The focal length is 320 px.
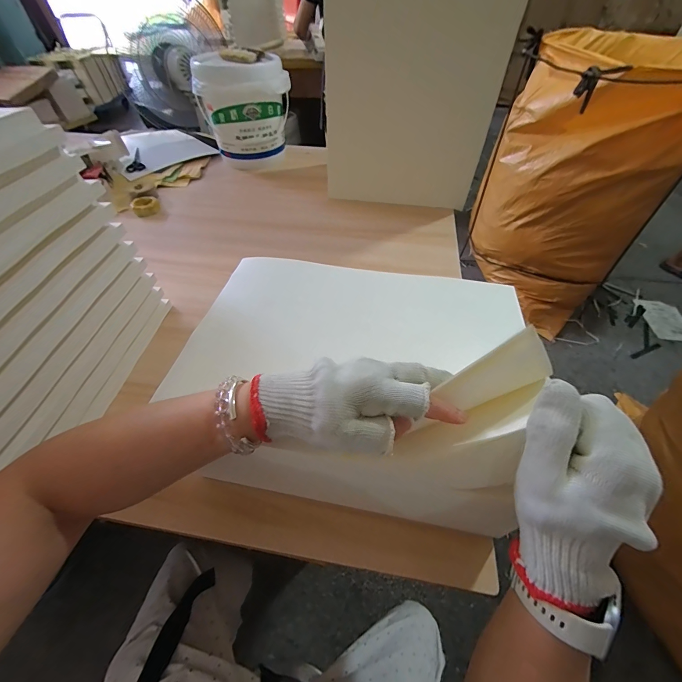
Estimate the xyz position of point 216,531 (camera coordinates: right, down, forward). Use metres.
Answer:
(-0.155, 0.236, 0.392)

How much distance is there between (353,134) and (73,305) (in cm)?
68.1

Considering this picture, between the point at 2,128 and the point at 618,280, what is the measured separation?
2.430 metres

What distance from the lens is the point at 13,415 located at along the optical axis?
35.9cm

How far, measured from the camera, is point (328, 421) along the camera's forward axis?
22.7cm

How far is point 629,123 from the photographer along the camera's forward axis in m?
1.121

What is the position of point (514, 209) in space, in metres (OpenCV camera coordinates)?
(0.784, -0.593, 1.433)

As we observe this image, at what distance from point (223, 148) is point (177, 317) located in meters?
0.646

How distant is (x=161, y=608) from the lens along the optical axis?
538 millimetres

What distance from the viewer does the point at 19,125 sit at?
0.360 m

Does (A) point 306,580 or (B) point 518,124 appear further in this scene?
(B) point 518,124

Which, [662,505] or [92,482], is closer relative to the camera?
[92,482]

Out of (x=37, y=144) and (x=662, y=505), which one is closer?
(x=37, y=144)

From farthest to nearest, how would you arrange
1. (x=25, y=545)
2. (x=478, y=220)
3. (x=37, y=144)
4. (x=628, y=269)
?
1. (x=628, y=269)
2. (x=478, y=220)
3. (x=37, y=144)
4. (x=25, y=545)

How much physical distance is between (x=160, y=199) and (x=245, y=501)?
32.30 inches

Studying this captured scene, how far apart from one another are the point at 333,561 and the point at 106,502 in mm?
248

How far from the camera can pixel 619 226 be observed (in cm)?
128.6

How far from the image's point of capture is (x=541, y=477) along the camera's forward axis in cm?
19.7

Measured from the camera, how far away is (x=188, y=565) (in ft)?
2.011

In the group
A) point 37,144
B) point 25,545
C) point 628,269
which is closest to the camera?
point 25,545

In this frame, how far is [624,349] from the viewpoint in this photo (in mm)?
1502

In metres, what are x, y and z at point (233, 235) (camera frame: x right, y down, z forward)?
(-0.269, -0.264, 0.795)

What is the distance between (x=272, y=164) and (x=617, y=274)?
1.983 meters
